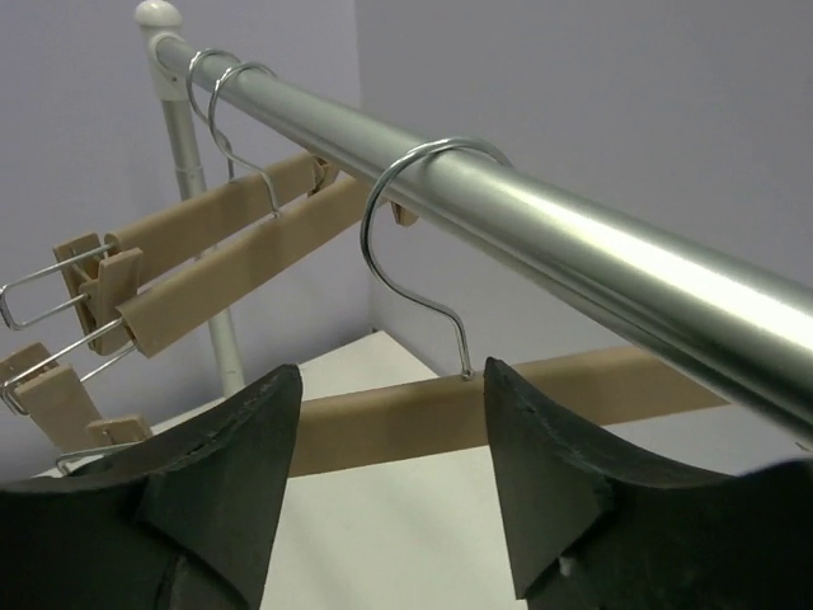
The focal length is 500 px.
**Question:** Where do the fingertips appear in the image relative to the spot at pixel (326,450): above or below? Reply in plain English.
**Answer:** In the image, the fingertips are above the spot at pixel (326,450).

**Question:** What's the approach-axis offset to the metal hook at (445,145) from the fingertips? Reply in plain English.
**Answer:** It's 0.030 m.

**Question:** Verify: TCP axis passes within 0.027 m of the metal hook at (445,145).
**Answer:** No

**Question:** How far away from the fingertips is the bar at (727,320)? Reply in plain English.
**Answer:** About 0.094 m from the bar at (727,320).

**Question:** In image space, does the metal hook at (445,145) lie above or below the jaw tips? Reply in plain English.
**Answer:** The metal hook at (445,145) appears above the jaw tips in the photo.

